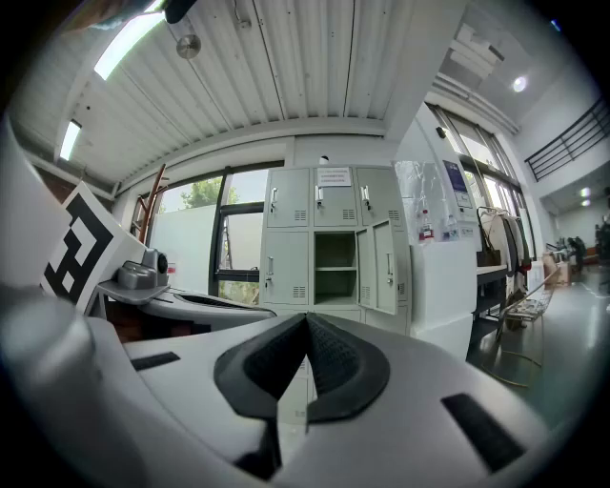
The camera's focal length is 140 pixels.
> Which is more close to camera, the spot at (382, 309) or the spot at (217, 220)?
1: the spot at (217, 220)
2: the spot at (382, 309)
2
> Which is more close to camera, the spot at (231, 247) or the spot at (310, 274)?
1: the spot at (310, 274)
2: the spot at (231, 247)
1
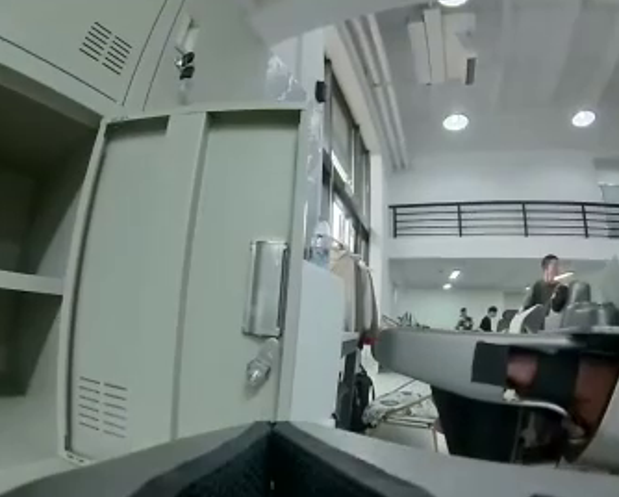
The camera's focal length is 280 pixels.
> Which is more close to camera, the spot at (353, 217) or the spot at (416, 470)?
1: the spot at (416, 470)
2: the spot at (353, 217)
1
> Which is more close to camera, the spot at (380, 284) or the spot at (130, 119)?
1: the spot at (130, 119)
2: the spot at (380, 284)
1
